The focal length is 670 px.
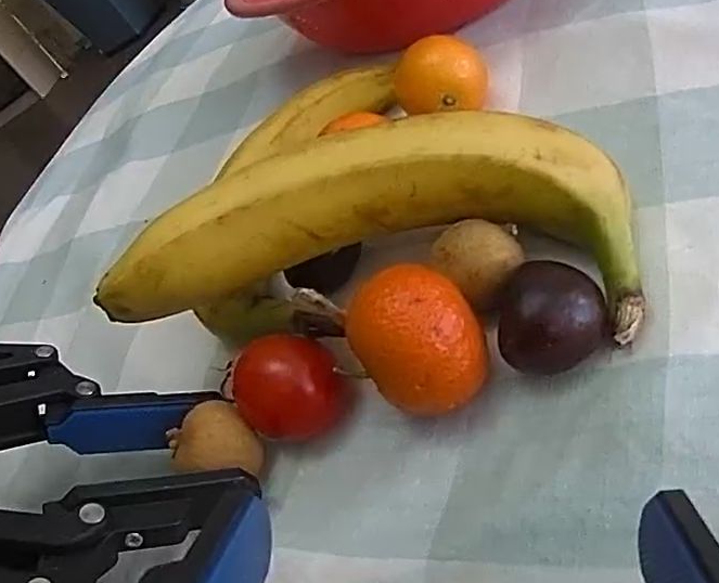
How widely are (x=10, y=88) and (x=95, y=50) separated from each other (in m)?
0.573

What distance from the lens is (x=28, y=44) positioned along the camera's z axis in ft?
9.116

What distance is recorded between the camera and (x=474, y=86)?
0.233 meters

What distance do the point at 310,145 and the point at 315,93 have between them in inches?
3.57

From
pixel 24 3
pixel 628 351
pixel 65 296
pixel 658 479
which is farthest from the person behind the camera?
pixel 24 3

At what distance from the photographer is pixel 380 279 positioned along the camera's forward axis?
17.0 centimetres

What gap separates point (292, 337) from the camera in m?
0.194

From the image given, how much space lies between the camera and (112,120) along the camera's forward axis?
18.54 inches

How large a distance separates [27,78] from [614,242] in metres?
3.339

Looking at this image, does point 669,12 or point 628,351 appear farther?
point 669,12

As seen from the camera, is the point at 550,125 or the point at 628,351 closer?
the point at 628,351

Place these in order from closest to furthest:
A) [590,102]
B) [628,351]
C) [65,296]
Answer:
[628,351], [590,102], [65,296]

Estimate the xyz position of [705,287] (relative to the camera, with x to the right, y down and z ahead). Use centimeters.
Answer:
(9.0, -0.2, 15.7)

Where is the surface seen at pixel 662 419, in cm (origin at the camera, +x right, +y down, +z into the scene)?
(7.0, 3.0, 14.1)

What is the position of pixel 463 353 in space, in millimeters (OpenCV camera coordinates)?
(25, 15, 159)

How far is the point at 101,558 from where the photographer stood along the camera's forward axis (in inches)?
6.01

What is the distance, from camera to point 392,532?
16.0 cm

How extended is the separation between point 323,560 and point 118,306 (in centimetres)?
9.7

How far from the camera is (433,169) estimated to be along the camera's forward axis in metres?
0.182

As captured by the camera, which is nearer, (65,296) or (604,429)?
(604,429)

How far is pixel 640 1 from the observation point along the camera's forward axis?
0.797ft

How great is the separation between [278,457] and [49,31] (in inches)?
126.59

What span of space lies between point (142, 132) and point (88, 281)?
0.420 feet
